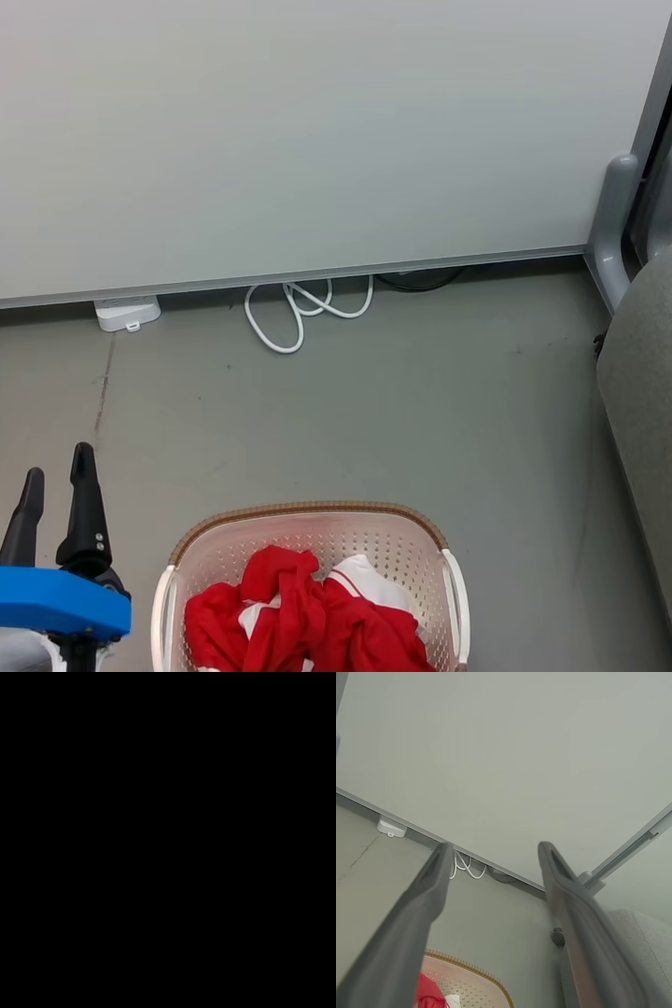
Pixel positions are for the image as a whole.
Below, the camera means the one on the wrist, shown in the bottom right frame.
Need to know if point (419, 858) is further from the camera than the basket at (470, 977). Yes
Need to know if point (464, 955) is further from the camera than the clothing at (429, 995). Yes
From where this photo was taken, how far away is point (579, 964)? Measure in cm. Roughly 6.5cm
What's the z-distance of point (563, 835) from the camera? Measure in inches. Roughly 31.3in
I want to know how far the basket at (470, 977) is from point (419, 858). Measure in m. Roughly 0.448m
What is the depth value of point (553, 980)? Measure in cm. Roughly 73.7cm
